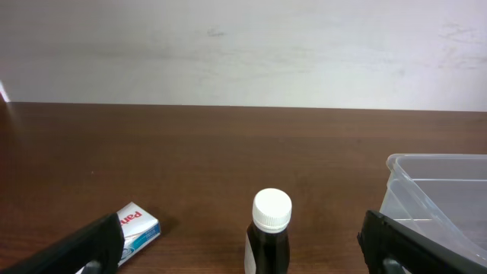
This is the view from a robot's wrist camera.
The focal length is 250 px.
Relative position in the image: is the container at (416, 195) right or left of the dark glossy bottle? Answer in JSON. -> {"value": "right"}
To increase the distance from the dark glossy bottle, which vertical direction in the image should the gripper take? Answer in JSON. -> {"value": "up"}
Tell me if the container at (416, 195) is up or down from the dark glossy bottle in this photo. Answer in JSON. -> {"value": "up"}
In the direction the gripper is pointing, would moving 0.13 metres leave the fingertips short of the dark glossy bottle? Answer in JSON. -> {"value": false}
